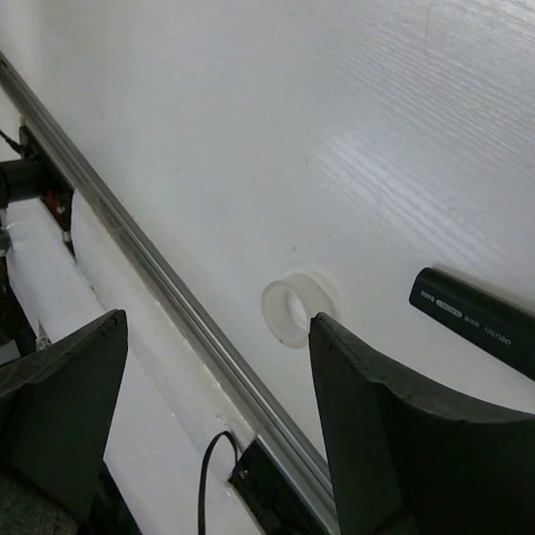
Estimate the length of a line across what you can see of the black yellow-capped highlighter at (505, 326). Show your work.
True size ≈ 2.5 cm
Opposite edges: (491, 354), (515, 307)
Apparent size = √((515 − 491)² + (354 − 307)²) = 53 px
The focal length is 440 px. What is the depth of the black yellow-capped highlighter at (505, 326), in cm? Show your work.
Distance from the camera = focal length × true size ÷ apparent size = 440 × 2.5 ÷ 53 = 20.8 cm
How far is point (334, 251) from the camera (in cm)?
28.3
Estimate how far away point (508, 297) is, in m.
0.21
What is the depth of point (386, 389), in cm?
8.2
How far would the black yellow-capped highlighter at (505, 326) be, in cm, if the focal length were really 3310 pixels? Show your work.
Distance from the camera = focal length × true size ÷ apparent size = 3310 × 2.5 ÷ 53 = 156.1 cm
